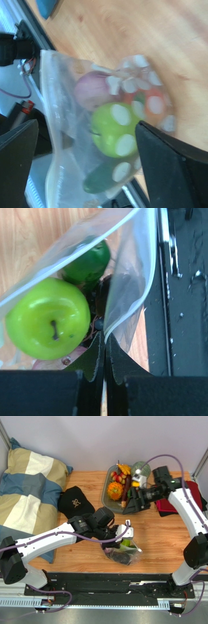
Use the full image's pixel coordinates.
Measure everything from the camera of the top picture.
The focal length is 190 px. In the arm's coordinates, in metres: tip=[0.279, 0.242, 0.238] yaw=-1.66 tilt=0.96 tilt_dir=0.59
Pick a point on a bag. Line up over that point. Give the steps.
Bag: pixel (77, 143)
Spot straight below the gripper: (176, 93)
Offset right in the picture ≈ -0.057 m
Offset up in the picture ≈ -0.046 m
Picture right, in the arm's axes = (cos(yaw), sin(yaw)) = (cos(-1.66), sin(-1.66)) = (-0.089, -0.996)
Picture up, in the arm's axes = (-sin(yaw), cos(yaw)) = (0.996, -0.089)
Move = offset right × picture right + offset up × picture up = -0.057 × (-0.089, -0.996) + (-0.046) × (0.996, -0.089) = (-0.041, 0.061) m
Target = tip + move = (0.279, 0.242) + (-0.041, 0.061) = (0.238, 0.303) m
Distance to move = √((-0.041)² + 0.061²) = 0.073 m
Lined up before moving (within 0.02 m)? 0.073 ≥ 0.02, so no
